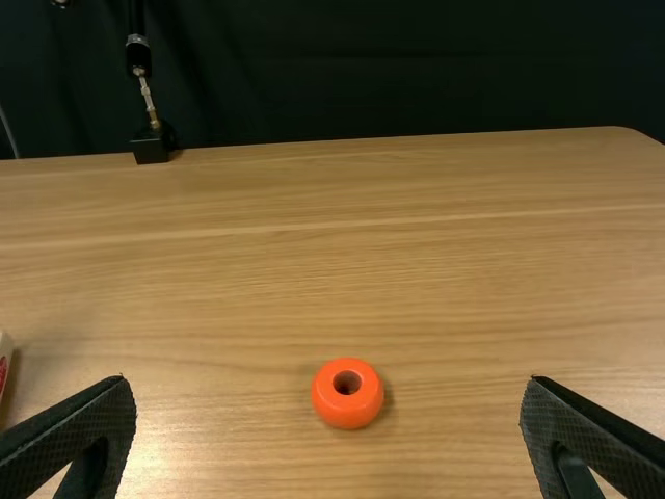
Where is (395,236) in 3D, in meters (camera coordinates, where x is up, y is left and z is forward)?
(0.014, -0.068, 0.396)

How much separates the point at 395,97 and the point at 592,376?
521mm

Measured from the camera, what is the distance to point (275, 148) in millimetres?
592

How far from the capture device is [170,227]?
429 mm

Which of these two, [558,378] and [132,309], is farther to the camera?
[132,309]

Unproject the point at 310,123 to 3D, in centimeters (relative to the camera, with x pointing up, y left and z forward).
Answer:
(21.8, 2.7, 68.6)

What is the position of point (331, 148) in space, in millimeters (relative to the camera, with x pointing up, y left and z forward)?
(149, -9, 583)

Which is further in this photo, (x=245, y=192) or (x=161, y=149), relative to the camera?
(x=161, y=149)

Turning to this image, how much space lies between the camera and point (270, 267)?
1.201ft

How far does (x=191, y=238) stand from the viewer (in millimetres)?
411

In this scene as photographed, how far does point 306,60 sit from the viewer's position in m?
0.632

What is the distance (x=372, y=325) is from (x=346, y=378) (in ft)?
0.210

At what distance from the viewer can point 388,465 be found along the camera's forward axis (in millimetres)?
220

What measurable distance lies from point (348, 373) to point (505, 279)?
173 mm

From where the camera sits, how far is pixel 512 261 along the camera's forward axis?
35.7 centimetres

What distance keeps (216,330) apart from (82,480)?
23.0cm

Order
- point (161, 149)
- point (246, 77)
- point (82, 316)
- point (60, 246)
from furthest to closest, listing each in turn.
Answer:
point (246, 77), point (161, 149), point (60, 246), point (82, 316)

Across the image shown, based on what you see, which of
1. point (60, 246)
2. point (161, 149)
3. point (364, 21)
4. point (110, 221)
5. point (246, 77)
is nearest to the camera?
point (60, 246)

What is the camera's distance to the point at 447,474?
21.5cm

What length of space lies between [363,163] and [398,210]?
0.411 feet

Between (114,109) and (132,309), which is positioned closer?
(132,309)

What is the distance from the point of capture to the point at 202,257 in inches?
15.14

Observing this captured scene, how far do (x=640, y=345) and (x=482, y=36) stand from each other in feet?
1.660
